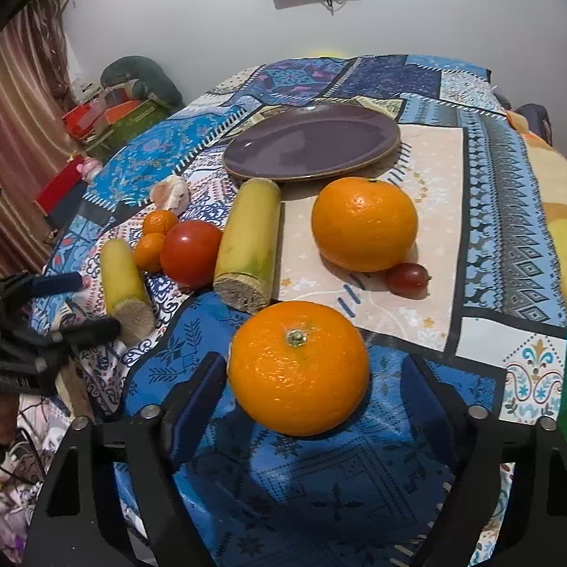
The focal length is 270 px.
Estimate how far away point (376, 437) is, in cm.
11.0
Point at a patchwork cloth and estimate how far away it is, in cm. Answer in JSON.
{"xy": [495, 175], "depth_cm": 20.5}
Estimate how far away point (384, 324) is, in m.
0.149
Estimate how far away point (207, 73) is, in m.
1.068
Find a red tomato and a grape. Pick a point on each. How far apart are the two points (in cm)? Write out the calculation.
Red tomato: pixel (192, 251), depth ≈ 16.1 cm
Grape: pixel (410, 277), depth ≈ 15.2 cm
Gap in the image plane ≈ 13.6 cm
Depth gap = 16.1 - 15.2 = 0.9 cm
Total distance = √(gap in the image plane² + depth gap²) = √(13.6² + 0.9²) = 13.6 cm
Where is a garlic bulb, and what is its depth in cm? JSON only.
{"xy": [172, 194], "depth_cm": 24.0}
